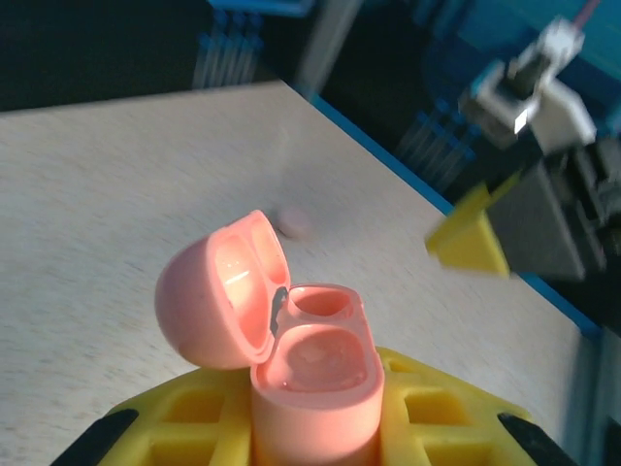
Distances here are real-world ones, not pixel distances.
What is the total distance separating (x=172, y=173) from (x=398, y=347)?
349 mm

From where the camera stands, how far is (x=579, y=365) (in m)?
0.539

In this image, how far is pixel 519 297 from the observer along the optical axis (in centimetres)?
59.8

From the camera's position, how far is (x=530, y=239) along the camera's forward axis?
0.620 feet

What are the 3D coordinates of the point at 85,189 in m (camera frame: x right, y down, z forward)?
(-0.246, -0.047, 0.410)

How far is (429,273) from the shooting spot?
1.801 ft

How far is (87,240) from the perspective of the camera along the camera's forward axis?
14.57 inches

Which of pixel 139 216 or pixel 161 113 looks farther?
pixel 161 113

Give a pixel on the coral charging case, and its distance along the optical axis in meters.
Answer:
[315,373], 0.070 meters

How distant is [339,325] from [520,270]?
6.01 inches

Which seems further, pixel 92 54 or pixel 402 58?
pixel 402 58

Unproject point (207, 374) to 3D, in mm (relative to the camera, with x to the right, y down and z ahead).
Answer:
(-21, 29, 77)

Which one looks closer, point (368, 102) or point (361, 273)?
point (361, 273)

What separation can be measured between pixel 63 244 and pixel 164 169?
161 millimetres

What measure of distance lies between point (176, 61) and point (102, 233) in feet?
1.035

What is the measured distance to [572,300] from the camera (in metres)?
0.658

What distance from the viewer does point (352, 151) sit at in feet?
2.312

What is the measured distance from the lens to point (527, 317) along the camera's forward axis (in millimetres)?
569
